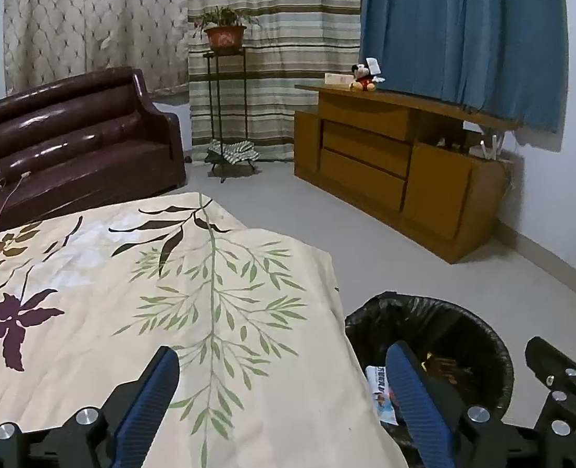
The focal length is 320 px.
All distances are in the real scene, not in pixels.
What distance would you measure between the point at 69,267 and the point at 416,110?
4.656 feet

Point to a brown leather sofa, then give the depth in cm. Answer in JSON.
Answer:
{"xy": [58, 147], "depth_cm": 174.7}

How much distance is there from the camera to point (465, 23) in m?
1.334

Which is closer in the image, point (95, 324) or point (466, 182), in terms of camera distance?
point (95, 324)

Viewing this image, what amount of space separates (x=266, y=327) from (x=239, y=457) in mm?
112

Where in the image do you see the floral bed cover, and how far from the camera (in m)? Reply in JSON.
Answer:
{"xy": [95, 334], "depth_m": 0.238}

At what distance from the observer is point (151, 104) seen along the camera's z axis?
2.166 m

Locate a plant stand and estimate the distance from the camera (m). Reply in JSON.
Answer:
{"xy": [225, 52], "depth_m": 1.965}

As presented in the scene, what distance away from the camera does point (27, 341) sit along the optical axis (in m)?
0.216

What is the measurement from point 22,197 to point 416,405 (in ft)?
6.637

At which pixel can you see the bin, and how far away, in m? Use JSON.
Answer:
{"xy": [459, 324], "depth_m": 0.405}

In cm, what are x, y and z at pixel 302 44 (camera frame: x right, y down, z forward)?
(11.3, -144.4, 211.9)

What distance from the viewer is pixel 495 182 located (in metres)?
1.274

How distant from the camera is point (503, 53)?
1.199m

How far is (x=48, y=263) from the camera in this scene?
0.322 m

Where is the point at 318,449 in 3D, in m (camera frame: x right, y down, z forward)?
(0.019, 0.130, 0.161)

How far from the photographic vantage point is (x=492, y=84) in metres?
1.298

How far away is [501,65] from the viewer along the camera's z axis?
1235 mm

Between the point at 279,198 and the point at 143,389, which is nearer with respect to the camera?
the point at 143,389

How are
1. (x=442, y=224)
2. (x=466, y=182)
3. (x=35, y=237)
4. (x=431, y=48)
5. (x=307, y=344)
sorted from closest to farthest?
(x=307, y=344) → (x=35, y=237) → (x=466, y=182) → (x=442, y=224) → (x=431, y=48)

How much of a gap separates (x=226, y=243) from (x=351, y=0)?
239.7cm
